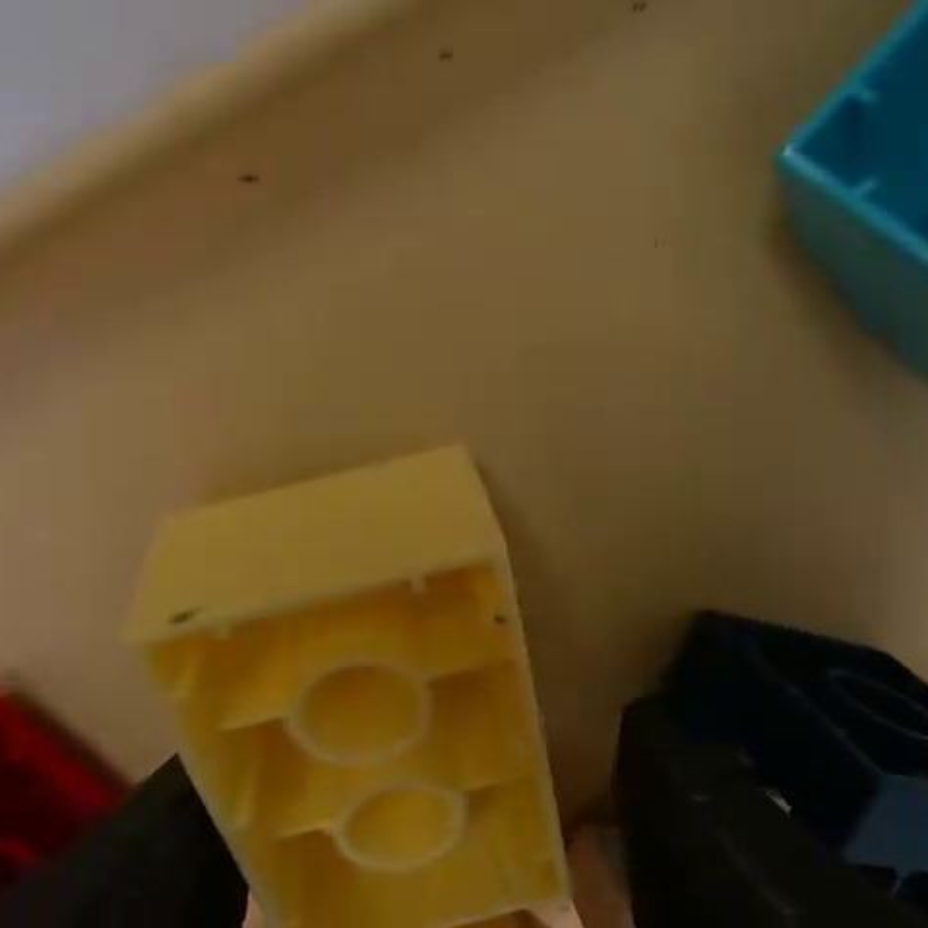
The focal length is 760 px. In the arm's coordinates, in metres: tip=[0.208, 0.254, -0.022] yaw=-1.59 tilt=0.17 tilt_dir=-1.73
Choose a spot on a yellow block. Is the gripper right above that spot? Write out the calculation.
Yellow block: at (324, 543)
Spot straight below the gripper: (442, 746)
Gap right in the image: about -0.013 m
Gap up in the image: about 0.035 m
Image right, in the arm's axes = (cos(yaw), sin(yaw)) = (cos(-1.59), sin(-1.59)) = (-0.019, -1.000)
Image up, in the arm's axes = (-sin(yaw), cos(yaw)) = (1.000, -0.019)
Move = gap right * image right + gap up * image up = -0.013 * (-0.019, -1.000) + 0.035 * (1.000, -0.019) = (0.035, 0.012) m
New position = tip + move = (0.208, 0.254) + (0.035, 0.012) = (0.243, 0.266) m
Length of the move = sqrt(0.035^2 + 0.012^2) = 0.037 m
Lined up (within 0.02 m)? 0.037 >= 0.02, so no
